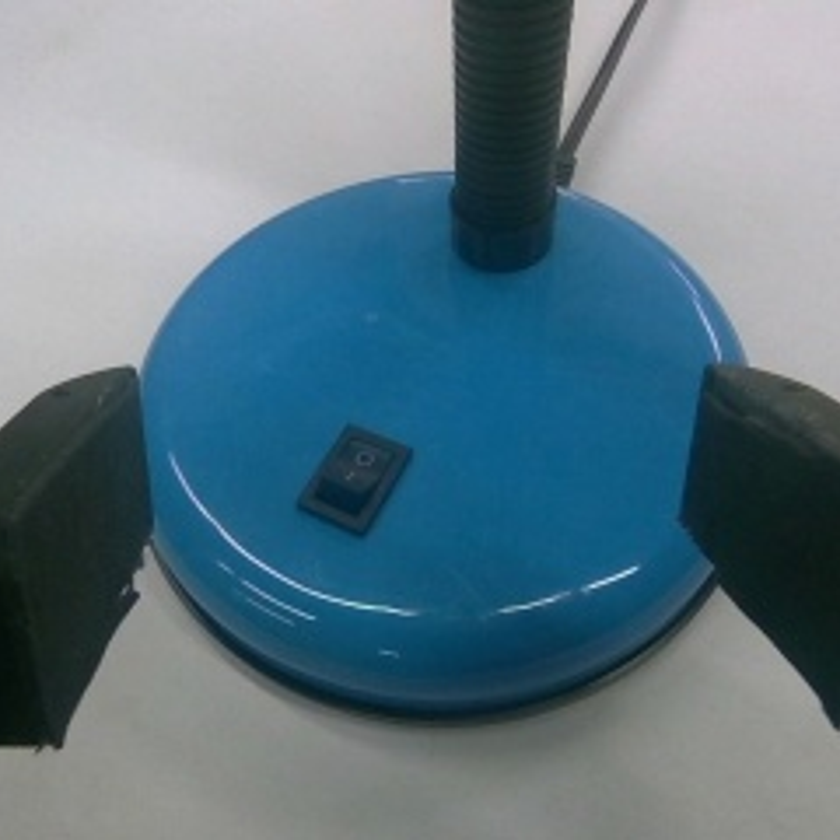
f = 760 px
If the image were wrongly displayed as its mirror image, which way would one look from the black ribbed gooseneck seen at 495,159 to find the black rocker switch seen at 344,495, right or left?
right
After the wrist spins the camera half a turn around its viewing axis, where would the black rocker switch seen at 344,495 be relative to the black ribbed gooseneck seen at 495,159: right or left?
right
